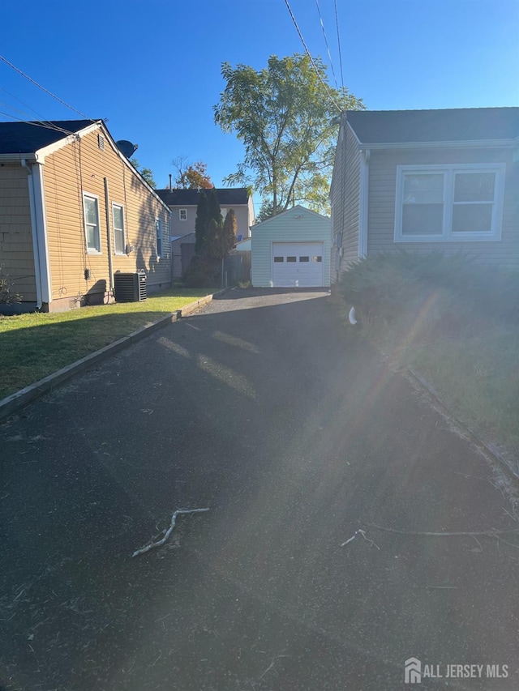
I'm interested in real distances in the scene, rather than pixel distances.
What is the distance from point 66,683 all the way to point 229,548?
1028 mm

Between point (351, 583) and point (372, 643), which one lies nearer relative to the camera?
point (372, 643)

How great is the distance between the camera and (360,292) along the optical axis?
28.7ft

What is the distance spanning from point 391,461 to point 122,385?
11.6 feet

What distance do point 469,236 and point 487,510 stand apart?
985cm

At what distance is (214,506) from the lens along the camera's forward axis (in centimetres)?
314

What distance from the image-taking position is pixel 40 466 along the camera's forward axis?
3.77 meters

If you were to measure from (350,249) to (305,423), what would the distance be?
984 cm

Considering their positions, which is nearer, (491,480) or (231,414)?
(491,480)

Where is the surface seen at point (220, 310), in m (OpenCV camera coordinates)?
(-1.13, -1.03, 14.27)

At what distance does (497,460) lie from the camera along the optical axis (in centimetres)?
367

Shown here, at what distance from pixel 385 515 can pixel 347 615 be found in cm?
92

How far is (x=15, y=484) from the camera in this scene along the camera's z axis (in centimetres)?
345

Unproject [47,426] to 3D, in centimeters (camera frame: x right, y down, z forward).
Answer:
(-200, 77, 458)

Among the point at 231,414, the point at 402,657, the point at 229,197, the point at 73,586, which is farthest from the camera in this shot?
the point at 229,197

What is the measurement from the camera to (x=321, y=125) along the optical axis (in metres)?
36.4

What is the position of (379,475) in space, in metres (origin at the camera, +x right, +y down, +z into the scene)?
(0.88, 0.96, 3.57)

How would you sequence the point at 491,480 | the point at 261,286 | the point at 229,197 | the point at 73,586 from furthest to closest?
1. the point at 229,197
2. the point at 261,286
3. the point at 491,480
4. the point at 73,586

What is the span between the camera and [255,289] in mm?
23750

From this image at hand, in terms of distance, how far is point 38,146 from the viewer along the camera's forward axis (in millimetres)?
11500

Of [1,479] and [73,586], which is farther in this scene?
[1,479]

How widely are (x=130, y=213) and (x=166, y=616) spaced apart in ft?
56.4

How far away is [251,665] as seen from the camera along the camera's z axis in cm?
197
